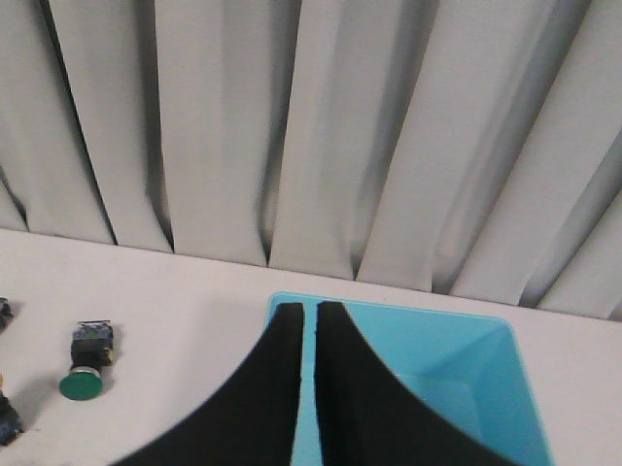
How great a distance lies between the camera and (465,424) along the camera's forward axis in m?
0.491

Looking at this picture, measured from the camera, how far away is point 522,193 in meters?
0.499

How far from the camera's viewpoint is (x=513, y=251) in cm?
55.4

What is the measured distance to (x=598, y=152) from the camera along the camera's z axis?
0.448m

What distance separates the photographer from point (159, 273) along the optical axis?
0.614 meters

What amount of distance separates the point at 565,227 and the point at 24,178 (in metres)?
0.634

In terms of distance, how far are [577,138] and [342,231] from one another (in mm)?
262

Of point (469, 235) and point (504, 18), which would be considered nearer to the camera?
point (504, 18)

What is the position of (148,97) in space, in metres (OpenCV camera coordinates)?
(-0.159, -0.124, 0.480)

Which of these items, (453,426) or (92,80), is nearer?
(453,426)

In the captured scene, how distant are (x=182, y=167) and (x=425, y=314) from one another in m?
0.295

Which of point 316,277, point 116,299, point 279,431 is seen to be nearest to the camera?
point 279,431

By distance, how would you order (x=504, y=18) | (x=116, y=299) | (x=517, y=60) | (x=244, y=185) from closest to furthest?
1. (x=504, y=18)
2. (x=517, y=60)
3. (x=244, y=185)
4. (x=116, y=299)

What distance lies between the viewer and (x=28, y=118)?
0.498 m

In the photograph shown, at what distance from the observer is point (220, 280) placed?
61.5 centimetres

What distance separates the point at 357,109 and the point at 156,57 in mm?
203

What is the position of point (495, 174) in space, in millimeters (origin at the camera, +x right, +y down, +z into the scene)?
(201, -51, 517)

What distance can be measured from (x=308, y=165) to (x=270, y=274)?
0.191m

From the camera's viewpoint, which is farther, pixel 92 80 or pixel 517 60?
pixel 92 80

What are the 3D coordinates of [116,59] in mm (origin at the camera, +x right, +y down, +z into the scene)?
(-175, -148, 439)

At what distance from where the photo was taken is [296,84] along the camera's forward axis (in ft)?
1.440

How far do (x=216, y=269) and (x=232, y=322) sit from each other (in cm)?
8.9

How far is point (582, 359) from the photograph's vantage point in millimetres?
574
